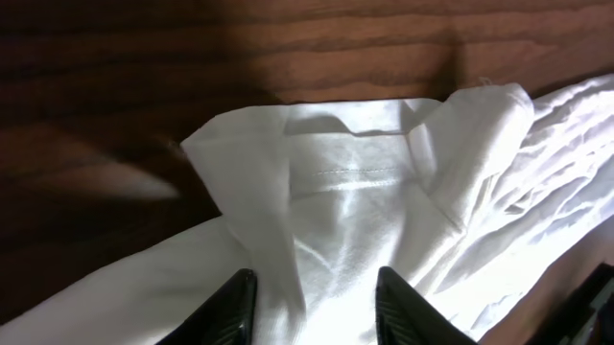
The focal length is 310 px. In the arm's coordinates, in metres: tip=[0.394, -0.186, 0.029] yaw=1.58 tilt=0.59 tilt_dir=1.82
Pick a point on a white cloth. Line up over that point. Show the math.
White cloth: pixel (451, 191)
Going straight down, the gripper lands at: (291, 267)
Error right in the picture ≈ 0.078 m
Error up in the picture ≈ 0.011 m
Picture right, in the arm's axes = (cos(yaw), sin(yaw)) = (cos(1.58), sin(1.58)) = (-0.009, 1.000)
Picture up, in the arm's axes = (-sin(yaw), cos(yaw)) = (-1.000, -0.009)
Move = error right × picture right + error up × picture up = 0.078 × (-0.009, 1.000) + 0.011 × (-1.000, -0.009) = (-0.012, 0.078) m
Target = tip + move = (0.394, -0.186) + (-0.012, 0.078) = (0.382, -0.108) m
Length of the move = √((-0.012)² + 0.078²) = 0.079 m
Lined up before moving (within 0.02 m)? 0.079 ≥ 0.02, so no
